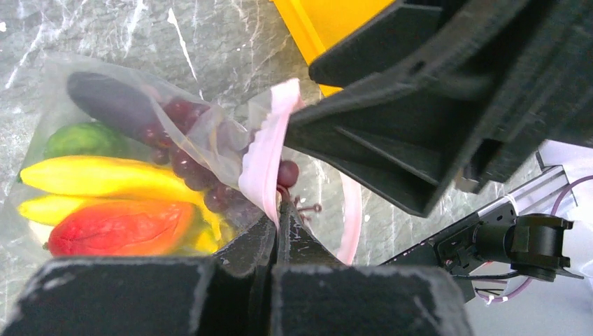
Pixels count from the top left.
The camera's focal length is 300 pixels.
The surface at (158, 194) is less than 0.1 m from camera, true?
No.

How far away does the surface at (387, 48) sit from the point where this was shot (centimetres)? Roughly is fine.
Roughly 16 cm.

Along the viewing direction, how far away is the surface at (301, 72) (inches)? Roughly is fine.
Roughly 18 in.

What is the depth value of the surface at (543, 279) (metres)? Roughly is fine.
Roughly 0.40 m.

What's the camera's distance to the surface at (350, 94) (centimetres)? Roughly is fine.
Roughly 12 cm.

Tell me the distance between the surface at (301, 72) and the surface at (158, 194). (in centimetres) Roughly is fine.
Roughly 29 cm.

